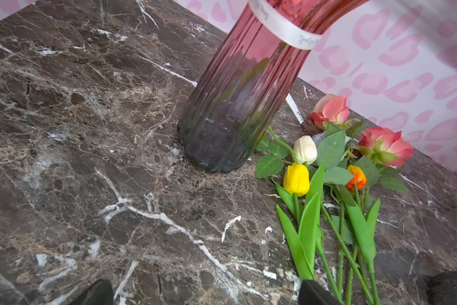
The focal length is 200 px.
Prompt: For 'the gripper does not have the yellow tulip at (297, 178) on its ___ side' to be inaccurate in the camera view, which word goes in the blank, right or left?
Response: right

Prompt: If the left side of the image is trimmed away right up to the gripper, is the yellow tulip at (297, 178) removed?
Response: no

Prompt: Were the orange tulip at (358, 180) moved across to the gripper's other side, would it appear right of the gripper in the image?
Response: no

